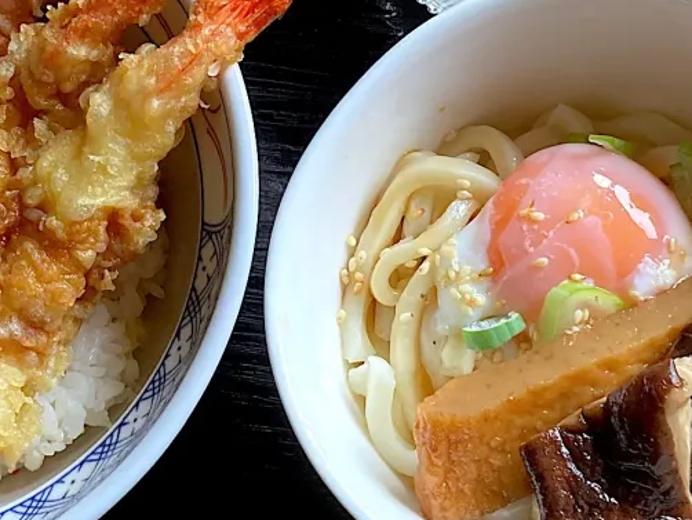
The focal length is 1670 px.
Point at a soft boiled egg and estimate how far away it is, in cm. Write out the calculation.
Location: (565, 236)
Edges: (439, 272), (678, 206)
Span in the image = sqrt((678 - 439)**2 + (272 - 206)**2) = 248 px
Actual span ~ 5.5 cm
Depth = focal length * actual span / span in the image = 1670 * 5.5 / 248 = 37.0 cm
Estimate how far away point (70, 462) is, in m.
0.394
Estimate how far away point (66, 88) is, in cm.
39.8
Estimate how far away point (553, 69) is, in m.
0.385
